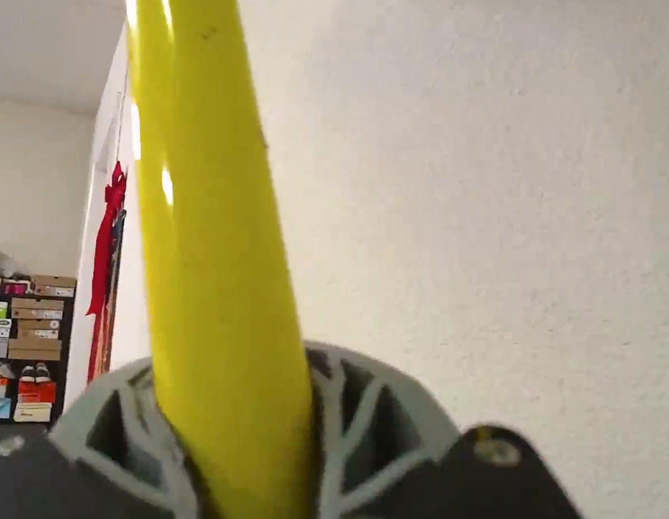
Query: At what distance from the camera does the spot at pixel (412,282) appear? A rough figure will do.
Result: 0.40 m
Query: How far away does the spot at pixel (138,276) sit from the point where this was shot? A rough figure will do.
Result: 1.40 m
Query: What's the camera's distance to the spot at pixel (98,68)? A rough figure will do.
Result: 3.25 m
Query: Estimate the distance from the camera to the spot at pixel (421,314). A rough figure will do.
Result: 0.39 m
